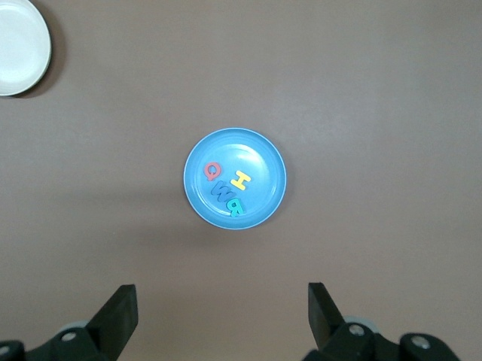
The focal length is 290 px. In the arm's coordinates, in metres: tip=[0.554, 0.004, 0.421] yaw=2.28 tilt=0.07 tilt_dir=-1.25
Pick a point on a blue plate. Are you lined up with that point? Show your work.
Blue plate: pixel (235, 171)
Spot straight below the gripper: (249, 192)
Error right in the image: about -0.027 m
Error up in the image: about 0.043 m
Image right, in the arm's axes = (cos(yaw), sin(yaw)) = (cos(2.28), sin(2.28)) = (-0.651, 0.759)
Image up, in the arm's axes = (-sin(yaw), cos(yaw)) = (-0.759, -0.651)
Move = error right * image right + error up * image up = -0.027 * (-0.651, 0.759) + 0.043 * (-0.759, -0.651) = (-0.015, -0.048) m
New position = tip + move = (0.554, 0.004) + (-0.015, -0.048) = (0.539, -0.044) m
Distance to move = sqrt((-0.015)^2 + (-0.048)^2) = 0.050 m
Lined up (within 0.02 m)? 0.050 >= 0.02, so no
